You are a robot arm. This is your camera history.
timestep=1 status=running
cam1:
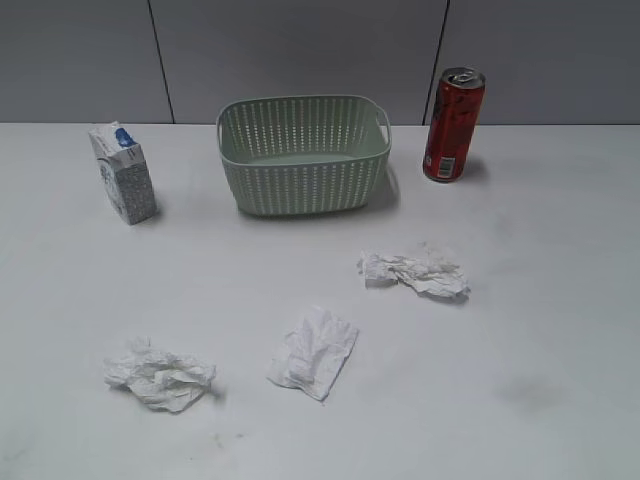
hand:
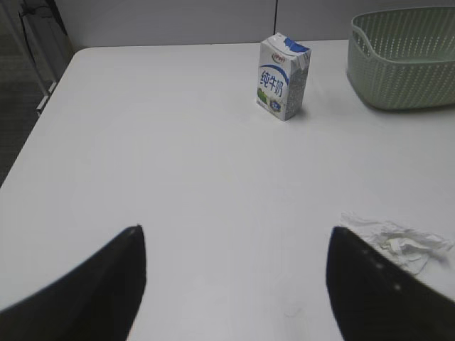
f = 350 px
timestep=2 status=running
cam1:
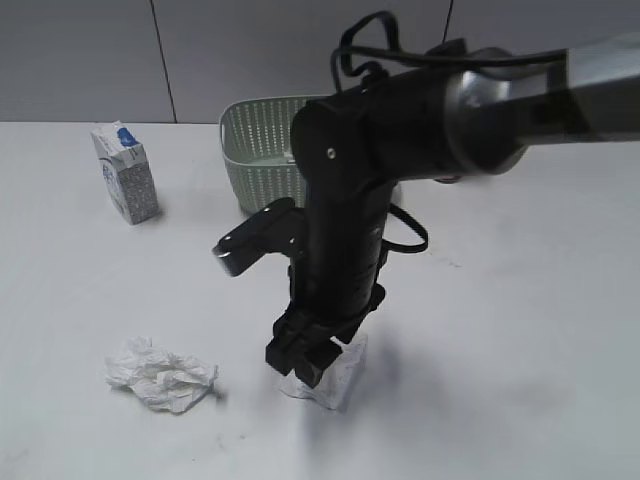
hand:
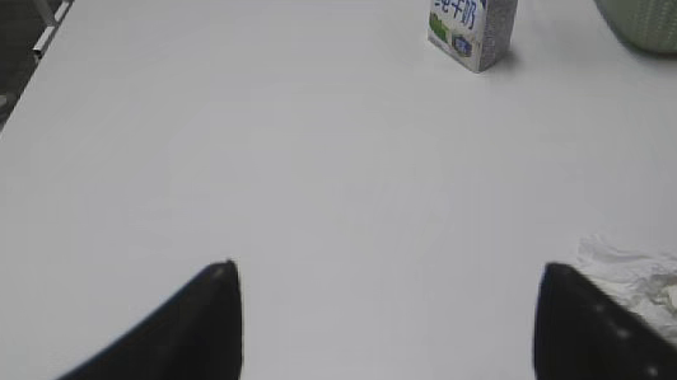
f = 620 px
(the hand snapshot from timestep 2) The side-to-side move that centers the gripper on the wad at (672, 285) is 17 centimetres to the right.
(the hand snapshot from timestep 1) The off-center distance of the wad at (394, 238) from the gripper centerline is 17 centimetres to the right.
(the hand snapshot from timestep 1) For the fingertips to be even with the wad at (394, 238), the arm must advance 22 centimetres.
